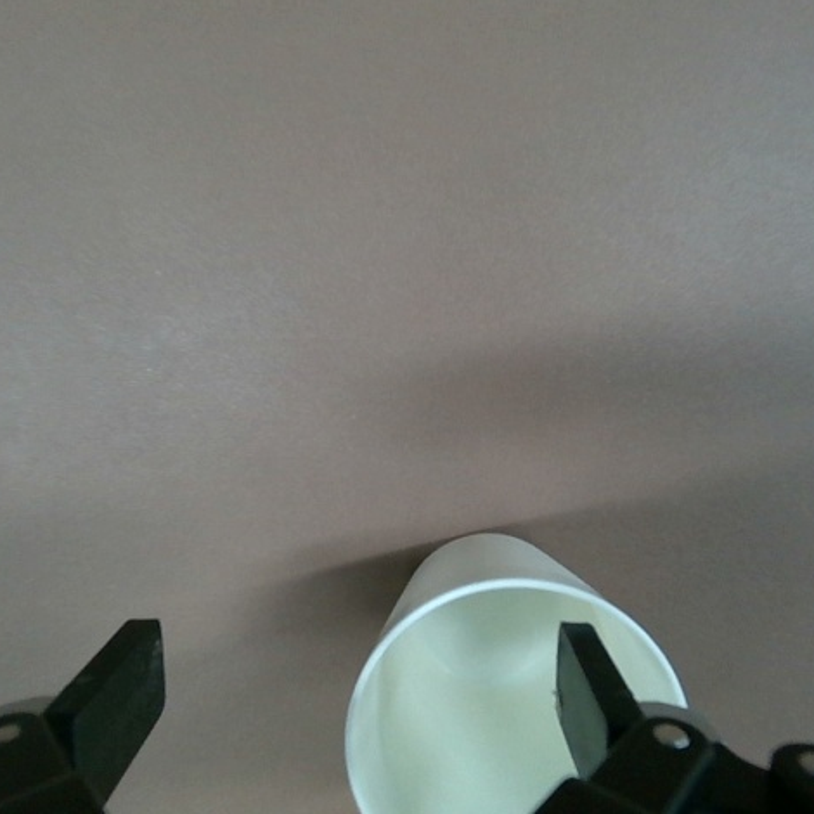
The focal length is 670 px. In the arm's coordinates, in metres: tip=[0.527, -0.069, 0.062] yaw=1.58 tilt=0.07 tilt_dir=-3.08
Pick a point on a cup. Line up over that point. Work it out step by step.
Cup: at (452, 717)
Spot straight below the gripper: (359, 659)
Offset right in the picture ≈ 0.026 m
Offset up in the picture ≈ -0.037 m
Picture right, in the arm's axes = (cos(yaw), sin(yaw)) = (cos(1.58), sin(1.58)) = (-0.009, 1.000)
Picture up, in the arm's axes = (-sin(yaw), cos(yaw)) = (-1.000, -0.009)
Move = offset right × picture right + offset up × picture up = 0.026 × (-0.009, 1.000) + (-0.037) × (-1.000, -0.009) = (0.037, 0.026) m
Goal = tip + move = (0.527, -0.069) + (0.037, 0.026) = (0.564, -0.043) m
Length of the move = √(0.037² + 0.026²) = 0.045 m
Lined up already (within 0.02 m)? 0.045 ≥ 0.02, so no
